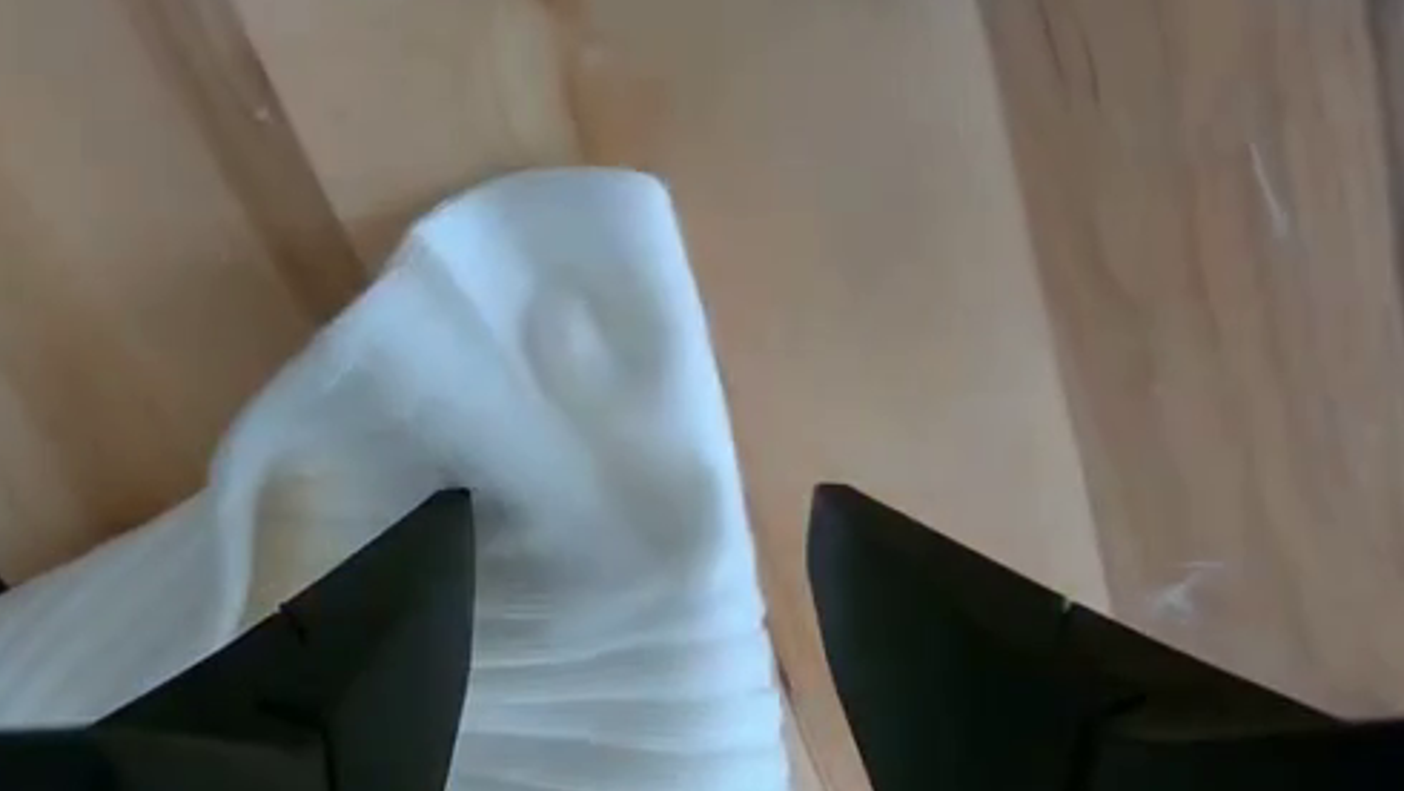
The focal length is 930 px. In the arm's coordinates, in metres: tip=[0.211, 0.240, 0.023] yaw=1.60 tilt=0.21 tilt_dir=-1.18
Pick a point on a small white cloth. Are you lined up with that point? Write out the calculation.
Small white cloth: at (508, 379)
Spot straight below the gripper: (675, 444)
Gap right in the picture: about -0.022 m
Gap up in the picture: about 0.008 m
Picture right, in the arm's axes = (cos(yaw), sin(yaw)) = (cos(1.60), sin(1.60)) = (-0.029, 1.000)
Picture up, in the arm's axes = (-sin(yaw), cos(yaw)) = (-1.000, -0.029)
Move = gap right * picture right + gap up * picture up = -0.022 * (-0.029, 1.000) + 0.008 * (-1.000, -0.029) = (-0.007, -0.022) m
Goal = tip + move = (0.211, 0.240) + (-0.007, -0.022) = (0.204, 0.218) m
Distance to move = sqrt((-0.007)^2 + (-0.022)^2) = 0.023 m
Lined up (within 0.02 m)? 0.023 >= 0.02, so no
